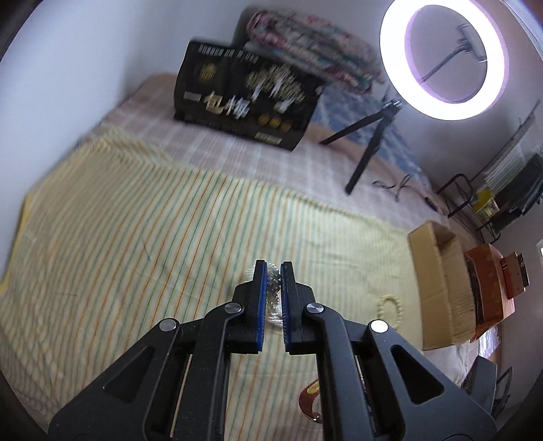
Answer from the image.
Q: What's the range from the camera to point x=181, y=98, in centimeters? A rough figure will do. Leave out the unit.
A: 28
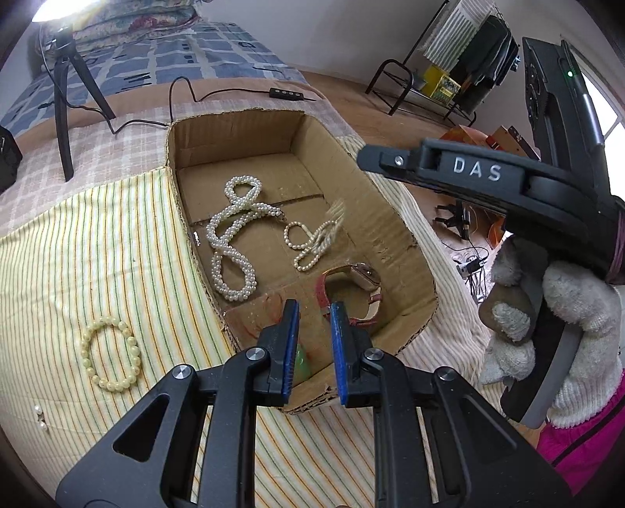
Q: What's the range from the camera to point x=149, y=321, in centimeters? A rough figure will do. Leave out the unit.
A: 15
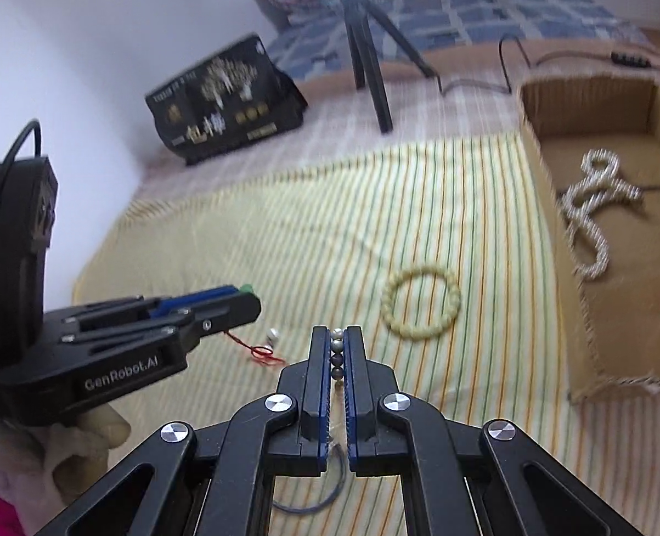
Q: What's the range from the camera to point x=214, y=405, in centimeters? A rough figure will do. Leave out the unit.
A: 26
